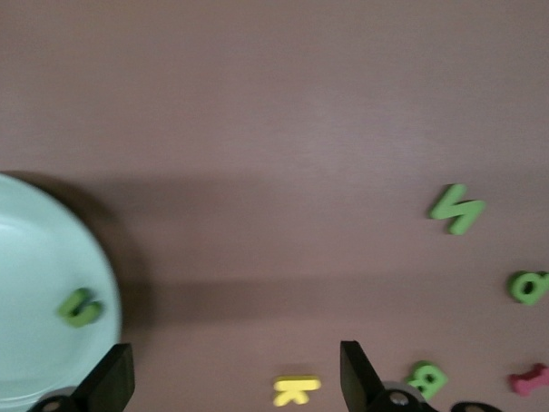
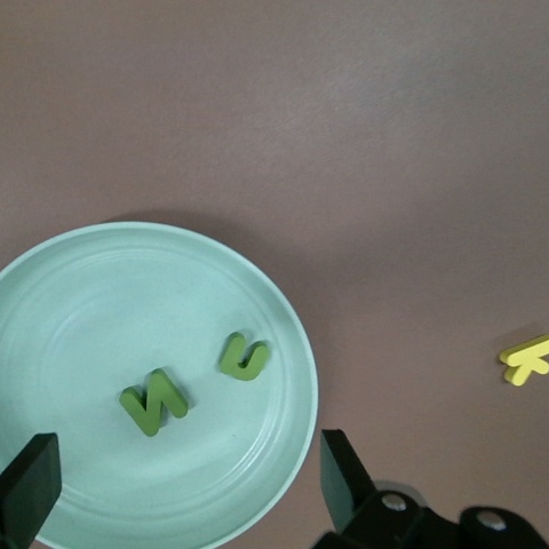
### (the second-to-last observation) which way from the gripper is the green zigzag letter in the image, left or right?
Right.

